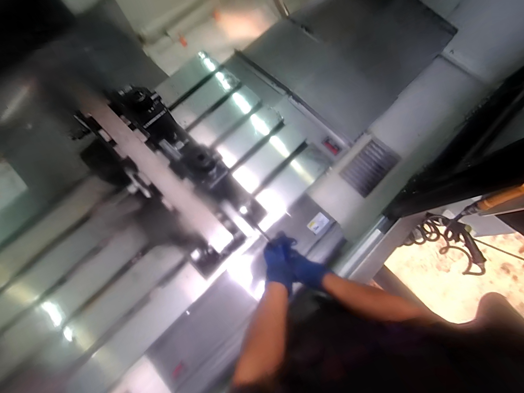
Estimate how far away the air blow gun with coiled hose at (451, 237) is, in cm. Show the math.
Endpoints: (409, 233), (486, 270)
Actual span ~ 27.2 cm
Span in pixels = sqrt((486 - 409)**2 + (270 - 233)**2) = 85 px
Focal length ~ 240 px
Depth = focal length * actual span / span in pixels = 240 * 27.2 / 85 = 76.8 cm
